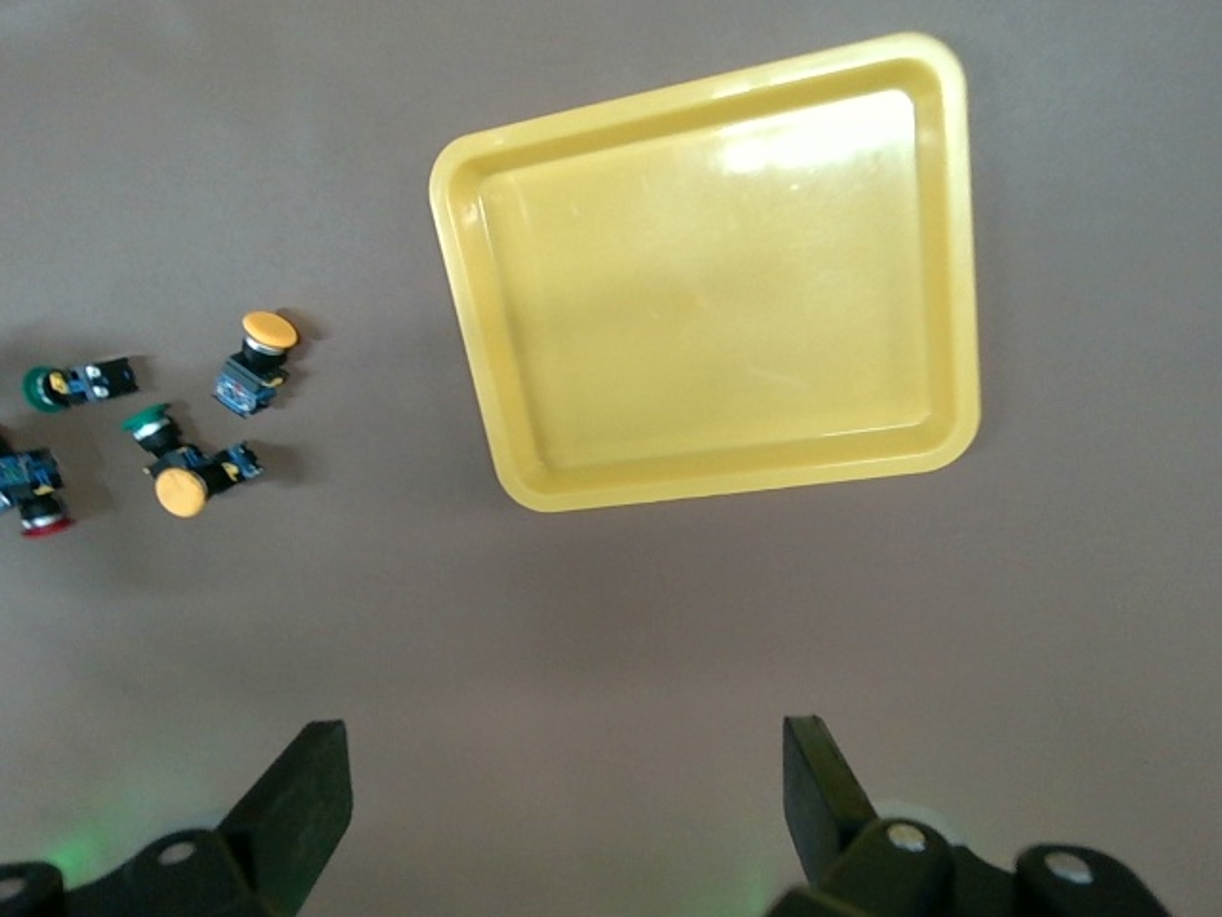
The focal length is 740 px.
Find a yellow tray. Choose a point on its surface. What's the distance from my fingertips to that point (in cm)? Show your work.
Where the fingertips would meet: at (566, 730), depth: about 16.4 cm
Yellow tray: at (518, 442), depth: about 54.9 cm
Forward = object depth - fingertip depth = 54.9 - 16.4 = 38.5 cm
Right of the fingertips: about -6.1 cm
Down from the fingertips: about -7.4 cm
Total distance = sqrt(forward^2 + right^2 + down^2) = sqrt(38.5^2 + (-6.1)^2 + (-7.4)^2) = 39.7 cm
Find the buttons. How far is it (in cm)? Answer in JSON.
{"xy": [184, 491], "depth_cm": 55.1}
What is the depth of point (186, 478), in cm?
55.1
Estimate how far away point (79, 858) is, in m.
0.849
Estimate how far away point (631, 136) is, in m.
0.472
